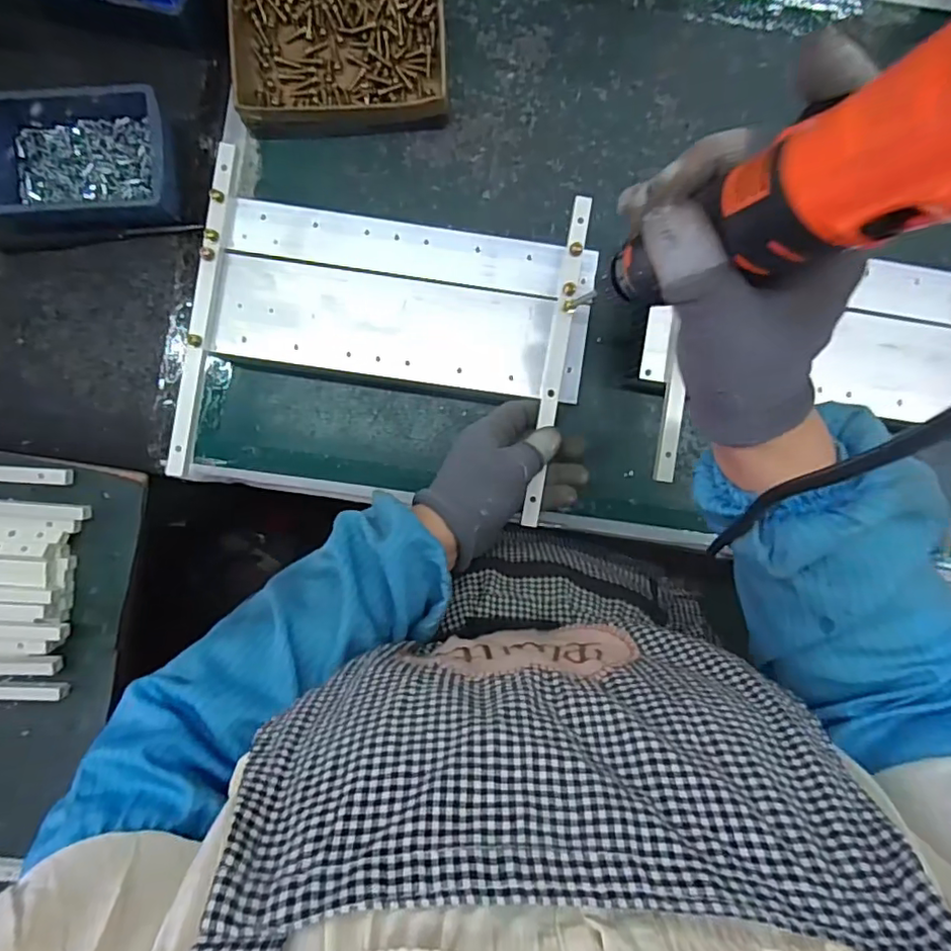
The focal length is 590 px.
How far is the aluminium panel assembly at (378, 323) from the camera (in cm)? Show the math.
Endpoints: (191, 312), (580, 377)
True span ≈ 30.0 cm
Span in pixels = √((580 − 191)² + (377 − 312)²) = 394 px
Distance = focal length × true span / span in pixels = 590 × 30.0 / 394 = 44.9 cm
